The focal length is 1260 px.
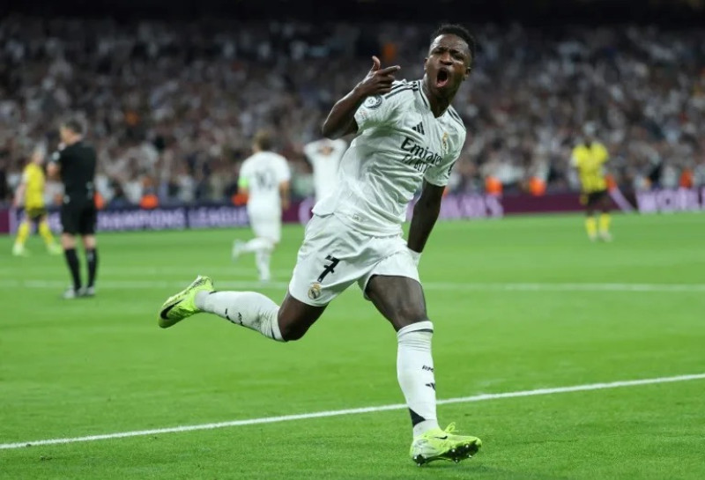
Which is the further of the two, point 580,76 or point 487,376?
point 580,76

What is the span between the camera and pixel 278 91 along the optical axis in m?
45.4

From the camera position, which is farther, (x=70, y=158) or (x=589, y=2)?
(x=589, y=2)

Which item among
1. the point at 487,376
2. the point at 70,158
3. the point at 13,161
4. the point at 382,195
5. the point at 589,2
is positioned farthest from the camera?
the point at 589,2

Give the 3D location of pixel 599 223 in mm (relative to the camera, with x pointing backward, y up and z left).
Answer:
(-30578, 406, -5992)

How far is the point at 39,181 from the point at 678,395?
901 inches

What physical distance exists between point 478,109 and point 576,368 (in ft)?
124

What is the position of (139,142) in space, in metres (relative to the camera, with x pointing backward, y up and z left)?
(-40.41, 3.13, 6.82)

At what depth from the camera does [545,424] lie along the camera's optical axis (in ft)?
25.0

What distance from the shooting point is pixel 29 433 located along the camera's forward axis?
300 inches

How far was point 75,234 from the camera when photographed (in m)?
17.1

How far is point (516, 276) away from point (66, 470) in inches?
530

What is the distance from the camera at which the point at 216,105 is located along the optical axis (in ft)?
142

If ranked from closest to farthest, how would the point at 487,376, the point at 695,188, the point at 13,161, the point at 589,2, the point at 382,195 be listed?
the point at 382,195 < the point at 487,376 < the point at 13,161 < the point at 695,188 < the point at 589,2

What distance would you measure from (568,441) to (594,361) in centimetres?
354

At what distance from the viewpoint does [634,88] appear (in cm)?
5041

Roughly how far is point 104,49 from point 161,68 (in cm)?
205

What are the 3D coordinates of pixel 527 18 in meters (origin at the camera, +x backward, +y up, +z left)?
(-52.88, 9.27, -7.33)

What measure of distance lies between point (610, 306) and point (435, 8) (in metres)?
38.7

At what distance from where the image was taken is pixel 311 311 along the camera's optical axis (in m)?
6.95

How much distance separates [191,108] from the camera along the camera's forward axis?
140 ft

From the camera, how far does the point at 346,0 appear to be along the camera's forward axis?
1998 inches

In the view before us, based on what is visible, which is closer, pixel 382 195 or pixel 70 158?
pixel 382 195
